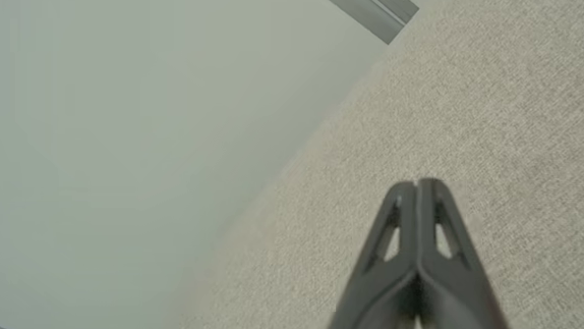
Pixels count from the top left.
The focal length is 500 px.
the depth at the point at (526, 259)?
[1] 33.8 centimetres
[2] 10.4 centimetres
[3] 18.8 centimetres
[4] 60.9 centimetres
[3]
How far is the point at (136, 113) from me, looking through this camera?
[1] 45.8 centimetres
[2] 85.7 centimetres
[2]
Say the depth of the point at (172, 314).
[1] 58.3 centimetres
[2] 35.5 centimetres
[1]
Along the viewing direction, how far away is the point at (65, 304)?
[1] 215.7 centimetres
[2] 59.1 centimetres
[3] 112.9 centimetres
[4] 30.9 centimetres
[3]
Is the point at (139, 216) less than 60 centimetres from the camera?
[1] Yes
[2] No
[2]
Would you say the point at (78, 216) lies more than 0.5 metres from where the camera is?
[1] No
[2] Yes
[2]
